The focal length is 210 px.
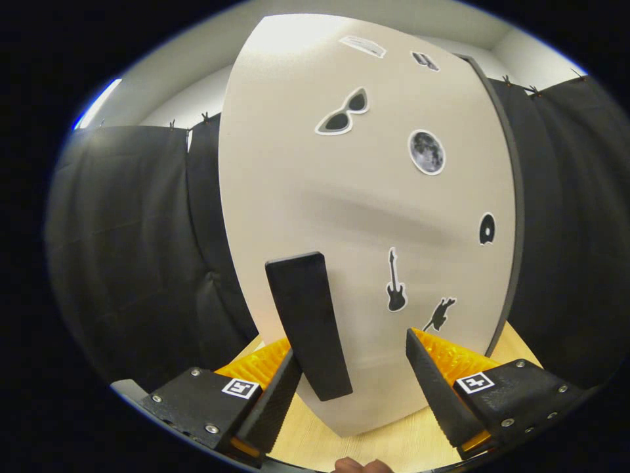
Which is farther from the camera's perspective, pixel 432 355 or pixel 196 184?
pixel 196 184

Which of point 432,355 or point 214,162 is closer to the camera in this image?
point 432,355

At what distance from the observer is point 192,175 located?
3.064 ft

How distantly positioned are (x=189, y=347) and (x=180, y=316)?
196 mm

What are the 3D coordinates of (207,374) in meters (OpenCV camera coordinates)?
(-0.056, 0.072, 0.072)

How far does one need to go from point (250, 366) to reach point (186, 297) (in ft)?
3.293

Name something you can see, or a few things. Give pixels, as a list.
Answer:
- moon (426,152)
- pale wooden tabletop (386,443)
- shoe cabinet door (346,217)

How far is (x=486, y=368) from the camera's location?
59 millimetres

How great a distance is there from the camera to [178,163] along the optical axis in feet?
2.925

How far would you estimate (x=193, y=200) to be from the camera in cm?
94.0

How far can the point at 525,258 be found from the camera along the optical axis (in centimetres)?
53.4

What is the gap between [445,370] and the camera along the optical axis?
72 millimetres

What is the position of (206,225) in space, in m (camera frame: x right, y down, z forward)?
(-0.525, -0.067, 0.943)

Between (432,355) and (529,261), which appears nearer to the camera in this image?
(432,355)

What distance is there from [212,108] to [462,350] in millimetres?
1477

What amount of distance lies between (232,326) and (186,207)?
0.707m

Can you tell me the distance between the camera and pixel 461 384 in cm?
5.1

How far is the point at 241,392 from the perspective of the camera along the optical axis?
6.2cm
